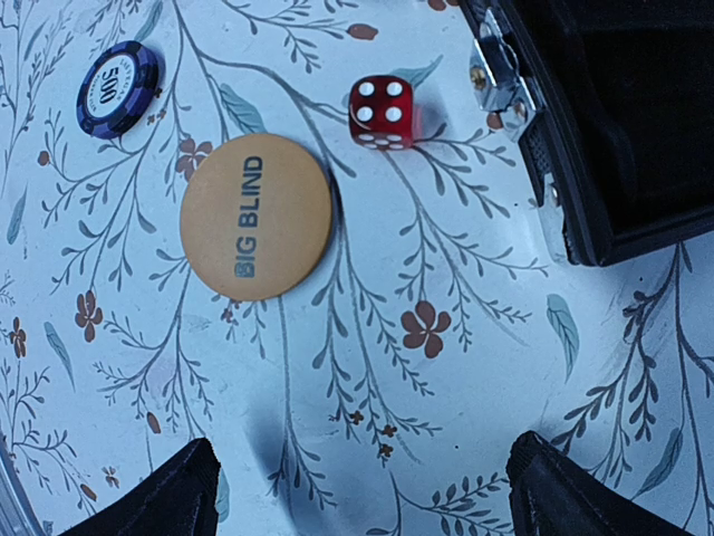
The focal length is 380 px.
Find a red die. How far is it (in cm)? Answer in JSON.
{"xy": [380, 99], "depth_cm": 8.6}
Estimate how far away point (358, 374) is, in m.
0.102
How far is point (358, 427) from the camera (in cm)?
10.2
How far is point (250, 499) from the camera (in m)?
0.108
